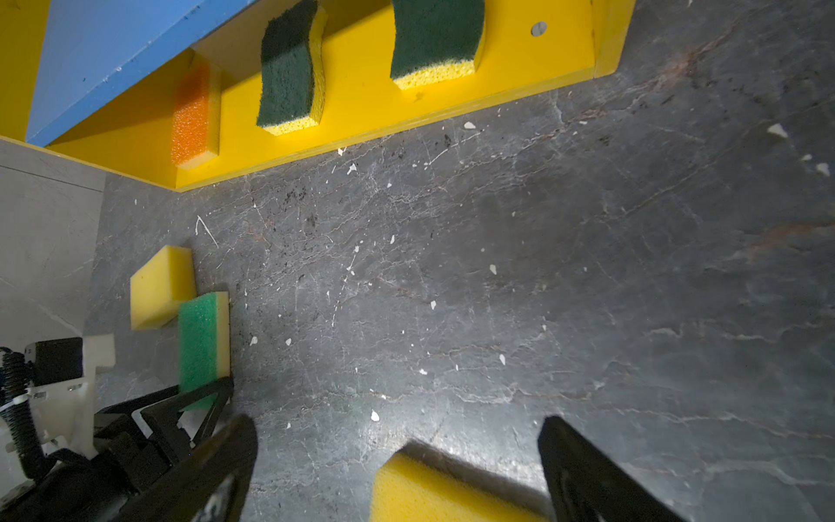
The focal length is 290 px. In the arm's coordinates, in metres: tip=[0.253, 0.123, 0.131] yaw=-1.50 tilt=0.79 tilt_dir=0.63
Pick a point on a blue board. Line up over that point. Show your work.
Blue board: at (108, 42)
Where the gripper would land: (480, 368)
Offset right in the image ≈ -0.211 m
Offset up in the image ≈ 0.212 m
Image right, in the arm's axes = (cos(yaw), sin(yaw)) = (cos(-1.50), sin(-1.50)) = (0.071, -0.997)
Image up, in the arm's axes = (-sin(yaw), cos(yaw)) = (0.997, 0.071)
Move = offset right × image right + offset up × image up = -0.211 × (0.071, -0.997) + 0.212 × (0.997, 0.071) = (0.196, 0.225) m
New position = tip + move = (0.253, 0.123) + (0.196, 0.225) = (0.449, 0.348) m
Length of the move = √(0.196² + 0.225²) = 0.298 m
Lined up before moving (within 0.02 m)? 0.298 ≥ 0.02, so no
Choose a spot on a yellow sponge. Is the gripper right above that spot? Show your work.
Yellow sponge: at (163, 289)
Where the gripper would land: (480, 368)
Offset right in the image ≈ -0.370 m
Offset up in the image ≈ 0.066 m
Image right, in the arm's axes = (cos(yaw), sin(yaw)) = (cos(-1.50), sin(-1.50)) = (0.071, -0.997)
Image up, in the arm's axes = (-sin(yaw), cos(yaw)) = (0.997, 0.071)
Move = offset right × image right + offset up × image up = -0.370 × (0.071, -0.997) + 0.066 × (0.997, 0.071) = (0.040, 0.374) m
New position = tip + move = (0.253, 0.123) + (0.040, 0.374) = (0.293, 0.497) m
Length of the move = √(0.040² + 0.374²) = 0.376 m
Lined up (within 0.02 m)? 0.376 ≥ 0.02, so no
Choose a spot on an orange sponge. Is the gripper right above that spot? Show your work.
Orange sponge: at (195, 136)
Where the gripper would land: (480, 368)
Offset right in the image ≈ -0.322 m
Offset up in the image ≈ 0.238 m
Image right, in the arm's axes = (cos(yaw), sin(yaw)) = (cos(-1.50), sin(-1.50)) = (0.071, -0.997)
Image up, in the arm's axes = (-sin(yaw), cos(yaw)) = (0.997, 0.071)
Move = offset right × image right + offset up × image up = -0.322 × (0.071, -0.997) + 0.238 × (0.997, 0.071) = (0.214, 0.338) m
New position = tip + move = (0.253, 0.123) + (0.214, 0.338) = (0.467, 0.461) m
Length of the move = √(0.214² + 0.338²) = 0.400 m
Lined up (within 0.02 m)? 0.400 ≥ 0.02, so no
